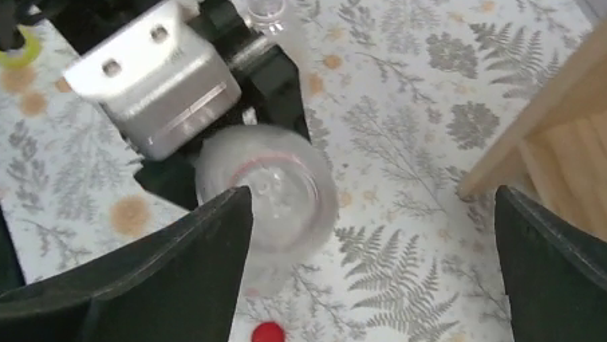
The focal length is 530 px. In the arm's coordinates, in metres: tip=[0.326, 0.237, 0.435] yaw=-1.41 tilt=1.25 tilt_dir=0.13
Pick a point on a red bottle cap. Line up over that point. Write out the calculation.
Red bottle cap: pixel (267, 338)
Going straight down, the gripper lands at: (345, 297)
Error right in the image ≈ -0.076 m
Error up in the image ≈ -0.040 m
Image right, in the arm's axes = (cos(yaw), sin(yaw)) = (cos(-1.41), sin(-1.41)) = (0.160, -0.987)
Image up, in the arm's axes = (-sin(yaw), cos(yaw)) = (0.987, 0.160)
Move = error right · image right + error up · image up = -0.076 · (0.160, -0.987) + (-0.040) · (0.987, 0.160) = (-0.052, 0.069) m
Target = tip + move = (0.326, 0.237) + (-0.052, 0.069) = (0.274, 0.306) m
Distance to move = √((-0.052)² + 0.069²) = 0.086 m
Lined up already (within 0.02 m)? 0.086 ≥ 0.02, so no
